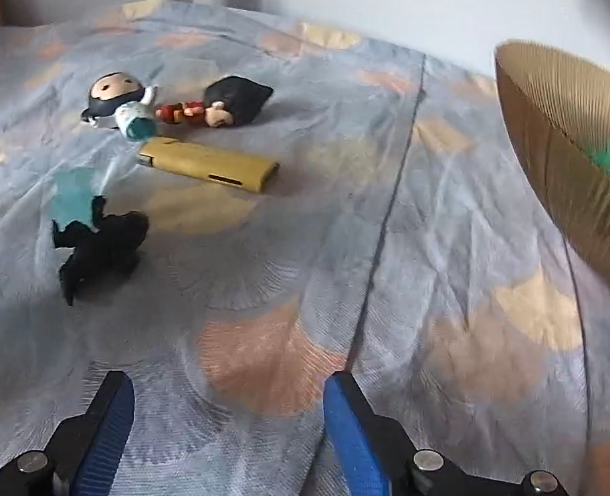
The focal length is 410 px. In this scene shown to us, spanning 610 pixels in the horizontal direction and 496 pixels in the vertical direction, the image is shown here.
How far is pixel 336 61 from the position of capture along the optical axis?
1.113 feet

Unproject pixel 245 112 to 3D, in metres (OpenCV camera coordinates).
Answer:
(-0.035, -0.085, 0.247)

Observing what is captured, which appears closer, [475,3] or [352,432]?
[352,432]

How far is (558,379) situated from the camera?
0.471ft

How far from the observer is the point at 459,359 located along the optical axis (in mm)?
148

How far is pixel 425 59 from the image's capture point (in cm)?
35.1

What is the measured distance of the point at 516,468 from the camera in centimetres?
11.8

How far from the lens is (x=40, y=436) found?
0.358 ft

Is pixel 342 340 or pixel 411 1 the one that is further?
pixel 411 1

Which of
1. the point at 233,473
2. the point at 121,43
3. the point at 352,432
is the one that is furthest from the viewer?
the point at 121,43

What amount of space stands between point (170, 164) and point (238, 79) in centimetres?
7.8

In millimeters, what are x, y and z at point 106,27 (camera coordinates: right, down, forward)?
(-200, -243, 359)

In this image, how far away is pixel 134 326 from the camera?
14.7 cm

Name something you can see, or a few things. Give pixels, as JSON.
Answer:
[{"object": "ribbed amber bowl", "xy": [609, 215]}]

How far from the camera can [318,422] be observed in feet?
0.419

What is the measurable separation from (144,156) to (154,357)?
124 millimetres

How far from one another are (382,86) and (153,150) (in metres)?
0.190

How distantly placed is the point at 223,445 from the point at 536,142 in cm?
17.8
